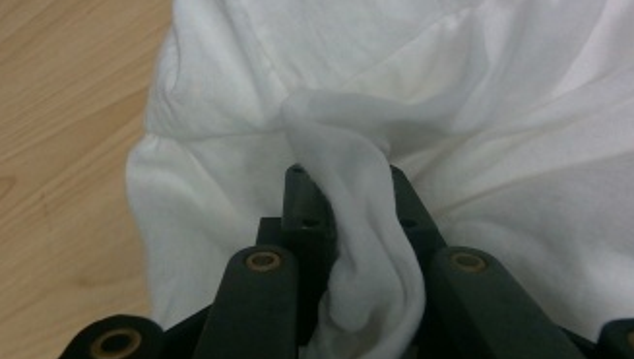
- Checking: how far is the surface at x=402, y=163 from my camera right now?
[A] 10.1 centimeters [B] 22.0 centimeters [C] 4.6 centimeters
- [A]
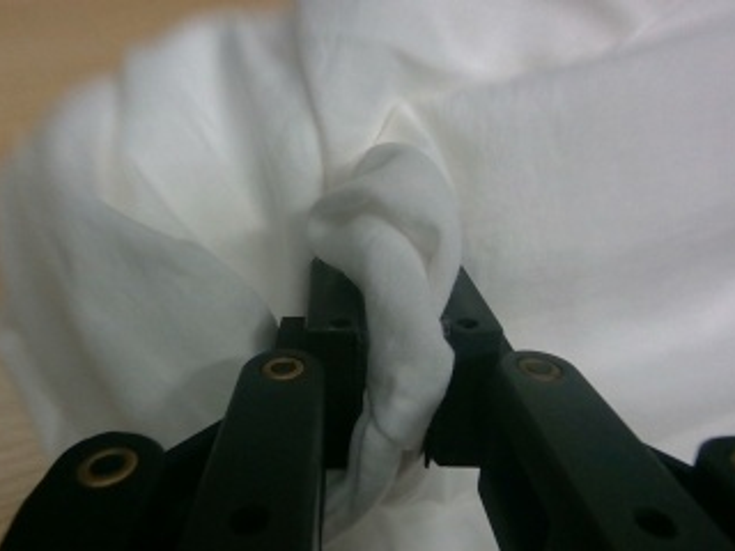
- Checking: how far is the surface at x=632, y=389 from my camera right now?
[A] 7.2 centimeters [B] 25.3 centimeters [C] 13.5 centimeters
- [C]
